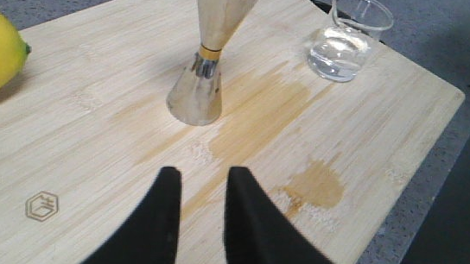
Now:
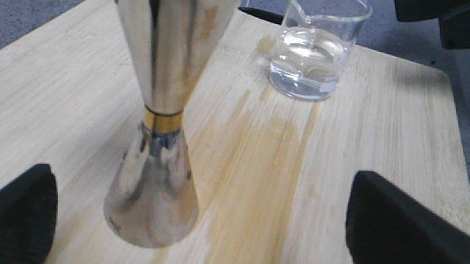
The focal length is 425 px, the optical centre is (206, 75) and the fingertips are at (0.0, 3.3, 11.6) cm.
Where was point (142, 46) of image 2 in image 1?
[204, 9]
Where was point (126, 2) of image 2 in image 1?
out of view
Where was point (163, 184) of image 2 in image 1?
[200, 89]
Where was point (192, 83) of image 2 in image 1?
[227, 35]
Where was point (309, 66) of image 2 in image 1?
[335, 55]
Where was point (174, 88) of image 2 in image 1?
[215, 35]
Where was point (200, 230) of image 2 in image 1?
[216, 125]
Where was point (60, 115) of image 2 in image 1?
[159, 40]
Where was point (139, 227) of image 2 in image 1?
[182, 111]
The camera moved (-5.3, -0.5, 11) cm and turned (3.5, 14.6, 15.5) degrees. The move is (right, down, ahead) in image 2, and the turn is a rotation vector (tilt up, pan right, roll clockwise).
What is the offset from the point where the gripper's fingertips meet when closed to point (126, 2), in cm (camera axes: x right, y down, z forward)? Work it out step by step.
Match in image 1: out of view, so can't triangulate
Depth by eye ≈ 11.7 cm
Right of the camera = (x − centre x) × depth / focal length = (126 − 206) × 11.7 / 425 = -2.2 cm
Down from the camera = (y − centre y) × depth / focal length = (2 − 75) × 11.7 / 425 = -2.0 cm
From the fingertips = (right, down, depth) − fingertips = (-2.2, -2.0, 11.7) − (0.0, 3.3, 11.6) = (-2.2, -5.3, 0.1) cm
Would closing now pinch that exact spot? no
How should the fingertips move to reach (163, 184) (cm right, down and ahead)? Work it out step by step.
Match in image 1: (200, 89)
Lens distortion: small
Without the rotation = (200, 89) rotated by (-3.5, -14.6, -15.5) degrees = (98, 132)
Disparity in x = 98 − 163 = -65 px
Pixels from centre = 98 − 206 = -108 px
Depth = (focal length × move right − pixels from centre × move ahead) / disparity = (425 × (-5.3) − (-108) × 11) / (-65) = (-2252.5 − (-1188)) / (-65) = -1064.5 / (-65) = 16.4 cm
Right of the camera = (x − centre x) × depth / focal length = (163 − 206) × 16.4 / 425 = -1.7 cm
Down from the camera = (y − centre y) × depth / focal length = (184 − 75) × 16.4 / 425 = 4.2 cm
From the fingertips = (right, down, depth) − fingertips = (-1.7, 4.2, 16.4) − (0.0, 3.3, 11.6) = (-1.7, 0.9, 4.8) cm
Would closing now pinch that exact spot? no
